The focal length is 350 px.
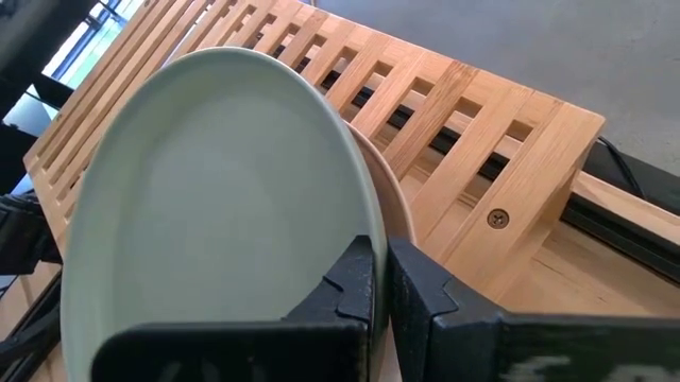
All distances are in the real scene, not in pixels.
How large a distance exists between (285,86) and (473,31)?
57.25 inches

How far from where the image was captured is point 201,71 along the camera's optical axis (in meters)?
0.152

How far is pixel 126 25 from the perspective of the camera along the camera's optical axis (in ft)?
1.091

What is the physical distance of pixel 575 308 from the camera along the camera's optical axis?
253mm

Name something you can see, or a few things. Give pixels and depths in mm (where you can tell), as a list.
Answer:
- light-wood shelf (457, 106): 163 mm
- beige plate (402, 212)

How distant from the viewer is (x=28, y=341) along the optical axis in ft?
1.503

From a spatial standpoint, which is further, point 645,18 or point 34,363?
point 645,18

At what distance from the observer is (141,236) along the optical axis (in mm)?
181

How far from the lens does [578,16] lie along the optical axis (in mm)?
1188

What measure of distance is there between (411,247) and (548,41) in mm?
1420

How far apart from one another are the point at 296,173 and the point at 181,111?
76 millimetres

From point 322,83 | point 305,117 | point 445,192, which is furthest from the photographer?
point 322,83

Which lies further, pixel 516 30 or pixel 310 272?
pixel 516 30

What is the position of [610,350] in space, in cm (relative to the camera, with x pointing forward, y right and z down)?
(3.6, 2.8, 1.7)

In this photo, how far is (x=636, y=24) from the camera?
1.098 m

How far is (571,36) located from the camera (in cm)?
117.5

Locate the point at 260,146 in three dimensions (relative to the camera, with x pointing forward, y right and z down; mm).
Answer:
(142, -35, -18)

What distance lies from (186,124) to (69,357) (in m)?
0.127
